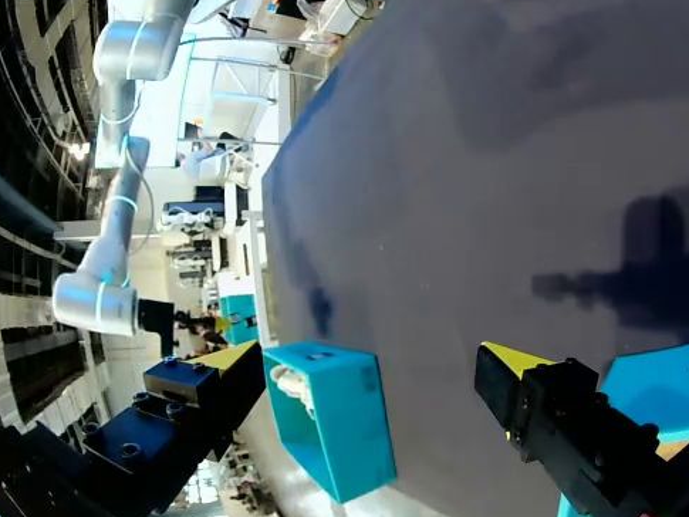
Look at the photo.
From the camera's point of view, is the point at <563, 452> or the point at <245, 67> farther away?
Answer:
The point at <245, 67>
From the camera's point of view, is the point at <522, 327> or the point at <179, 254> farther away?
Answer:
The point at <179, 254>
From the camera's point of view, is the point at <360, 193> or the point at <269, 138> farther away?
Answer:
The point at <269, 138>
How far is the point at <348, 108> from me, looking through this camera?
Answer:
57.3 cm
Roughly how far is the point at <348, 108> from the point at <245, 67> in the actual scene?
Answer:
317.2 cm
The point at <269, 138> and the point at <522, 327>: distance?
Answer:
332.9 cm
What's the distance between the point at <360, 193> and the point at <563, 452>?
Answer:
53.8 cm
